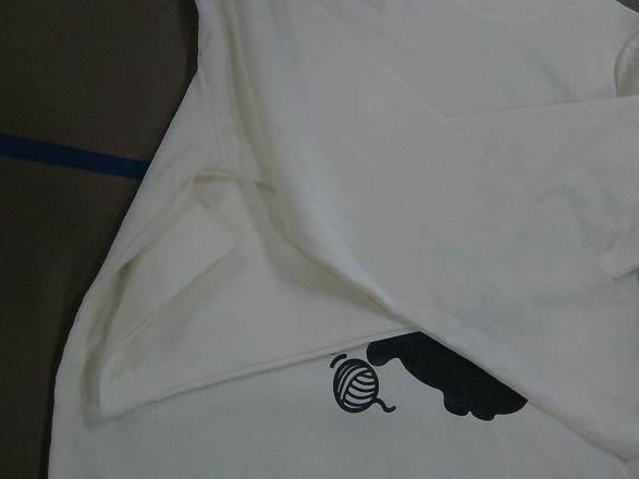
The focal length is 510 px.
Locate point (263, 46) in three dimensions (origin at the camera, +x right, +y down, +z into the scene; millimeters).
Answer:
(-33, -114, 298)

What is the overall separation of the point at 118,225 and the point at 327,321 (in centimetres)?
12.8

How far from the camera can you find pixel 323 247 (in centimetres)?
29.0

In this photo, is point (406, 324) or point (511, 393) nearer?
point (406, 324)

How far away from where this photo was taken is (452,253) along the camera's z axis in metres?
0.35

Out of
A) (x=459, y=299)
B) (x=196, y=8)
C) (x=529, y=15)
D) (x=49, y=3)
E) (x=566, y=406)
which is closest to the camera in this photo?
(x=49, y=3)

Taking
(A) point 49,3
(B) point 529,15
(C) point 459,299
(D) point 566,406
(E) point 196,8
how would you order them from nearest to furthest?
1. (A) point 49,3
2. (E) point 196,8
3. (C) point 459,299
4. (D) point 566,406
5. (B) point 529,15

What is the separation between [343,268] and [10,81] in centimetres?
19.3

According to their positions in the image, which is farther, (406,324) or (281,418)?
(406,324)

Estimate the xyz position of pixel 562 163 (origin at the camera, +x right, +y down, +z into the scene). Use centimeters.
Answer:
(19.8, -6.2, 41.5)

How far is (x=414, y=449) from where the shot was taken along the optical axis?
0.32m

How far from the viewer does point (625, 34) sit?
0.47m

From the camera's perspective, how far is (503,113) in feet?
1.27

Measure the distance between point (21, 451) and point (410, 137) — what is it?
0.919 feet

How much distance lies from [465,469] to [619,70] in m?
0.38

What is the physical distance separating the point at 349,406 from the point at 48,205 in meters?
0.20

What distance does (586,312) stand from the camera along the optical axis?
0.40 meters

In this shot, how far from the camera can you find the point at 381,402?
0.31 metres

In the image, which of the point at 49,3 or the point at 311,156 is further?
the point at 311,156

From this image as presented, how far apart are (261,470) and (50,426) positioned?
0.11 metres

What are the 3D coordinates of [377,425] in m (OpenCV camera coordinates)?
(0.035, 0.113, 0.310)

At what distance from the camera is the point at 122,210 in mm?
253

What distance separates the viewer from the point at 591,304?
0.41 meters
